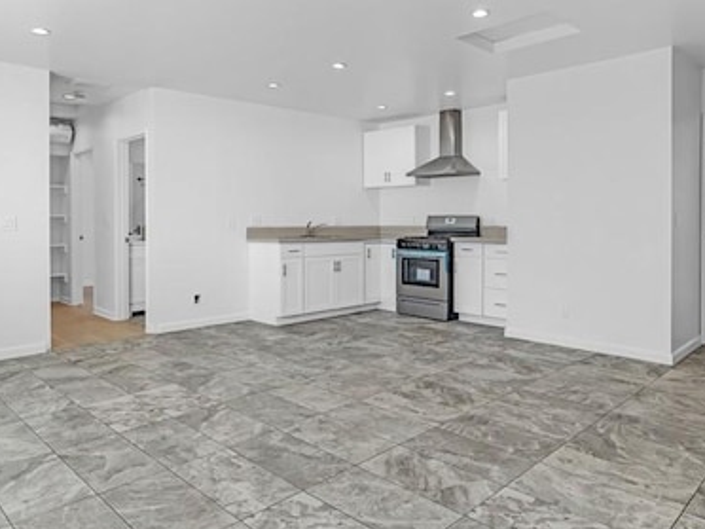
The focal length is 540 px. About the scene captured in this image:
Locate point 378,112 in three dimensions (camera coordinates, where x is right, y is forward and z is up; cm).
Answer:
(34, 673, 194)

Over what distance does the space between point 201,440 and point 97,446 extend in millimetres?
510

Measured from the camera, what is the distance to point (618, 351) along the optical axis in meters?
4.36

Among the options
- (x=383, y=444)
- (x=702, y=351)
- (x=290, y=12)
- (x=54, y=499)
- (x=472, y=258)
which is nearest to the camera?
(x=54, y=499)

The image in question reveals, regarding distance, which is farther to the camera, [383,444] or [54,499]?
[383,444]

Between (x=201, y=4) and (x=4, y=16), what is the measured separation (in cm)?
129

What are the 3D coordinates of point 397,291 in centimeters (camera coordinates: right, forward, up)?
(56, 662, -30)

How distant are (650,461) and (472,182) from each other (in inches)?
172

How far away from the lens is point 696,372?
3927mm

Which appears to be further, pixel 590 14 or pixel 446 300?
pixel 446 300

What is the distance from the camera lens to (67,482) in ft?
8.30

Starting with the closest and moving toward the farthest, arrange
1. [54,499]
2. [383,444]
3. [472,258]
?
[54,499] < [383,444] < [472,258]

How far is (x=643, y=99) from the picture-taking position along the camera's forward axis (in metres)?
4.05

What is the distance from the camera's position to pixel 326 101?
605 cm

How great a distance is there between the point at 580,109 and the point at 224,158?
12.1 feet

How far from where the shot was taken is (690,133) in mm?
4335

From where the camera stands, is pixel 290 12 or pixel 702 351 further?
pixel 702 351

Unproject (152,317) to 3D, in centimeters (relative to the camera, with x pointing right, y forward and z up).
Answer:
(-197, 557, -51)

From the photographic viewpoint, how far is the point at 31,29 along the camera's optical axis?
3.71 metres

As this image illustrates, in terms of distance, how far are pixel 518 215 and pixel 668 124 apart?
1.45 meters

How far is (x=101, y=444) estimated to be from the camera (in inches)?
115

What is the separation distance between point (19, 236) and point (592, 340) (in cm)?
493

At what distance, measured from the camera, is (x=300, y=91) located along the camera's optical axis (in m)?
5.59
